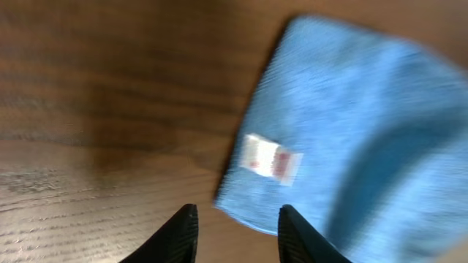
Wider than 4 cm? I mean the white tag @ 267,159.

no

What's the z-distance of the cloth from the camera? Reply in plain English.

The camera is 17.2 cm from the cloth.

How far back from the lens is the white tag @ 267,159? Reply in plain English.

It's 15.5 cm away.

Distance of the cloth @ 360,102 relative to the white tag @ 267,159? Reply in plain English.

Approximately 8.2 cm.

